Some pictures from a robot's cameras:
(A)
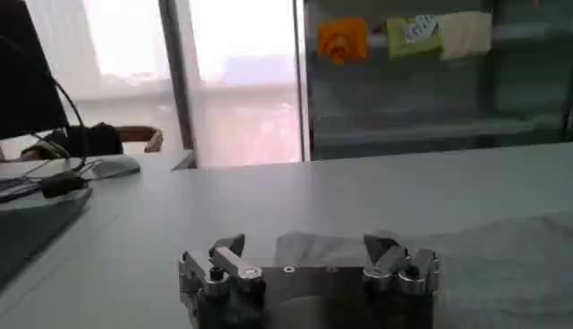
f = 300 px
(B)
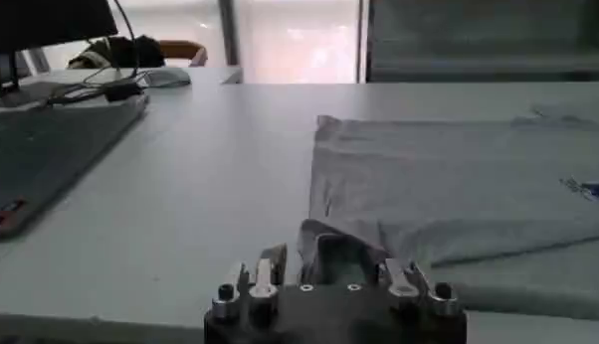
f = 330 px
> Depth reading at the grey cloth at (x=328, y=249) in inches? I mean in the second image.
9.6 in
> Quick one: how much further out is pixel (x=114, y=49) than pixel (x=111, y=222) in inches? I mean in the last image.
49.8 in
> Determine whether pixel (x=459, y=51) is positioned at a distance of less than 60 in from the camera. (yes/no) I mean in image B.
yes
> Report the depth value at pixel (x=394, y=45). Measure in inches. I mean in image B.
55.8 in
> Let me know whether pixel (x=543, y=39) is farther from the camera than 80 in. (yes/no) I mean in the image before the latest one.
no
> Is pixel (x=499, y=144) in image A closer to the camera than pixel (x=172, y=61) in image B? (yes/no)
yes
